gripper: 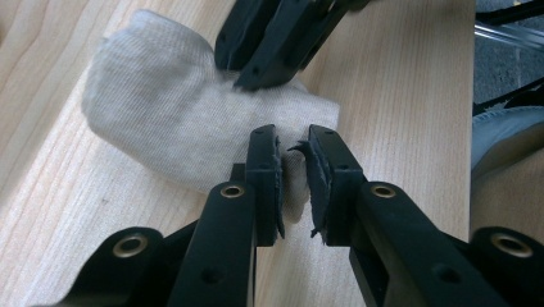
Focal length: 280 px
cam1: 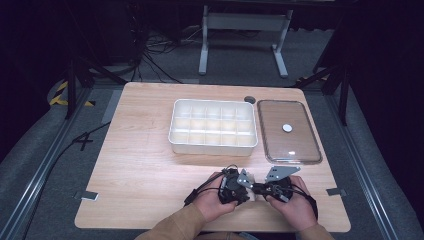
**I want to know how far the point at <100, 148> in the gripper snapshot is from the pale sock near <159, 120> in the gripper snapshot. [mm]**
Around 61 millimeters

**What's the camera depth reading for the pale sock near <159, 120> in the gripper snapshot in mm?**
Around 83 millimeters

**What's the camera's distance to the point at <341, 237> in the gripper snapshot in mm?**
Around 80 millimeters

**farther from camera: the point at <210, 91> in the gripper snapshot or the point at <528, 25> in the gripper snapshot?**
The point at <528, 25> in the gripper snapshot

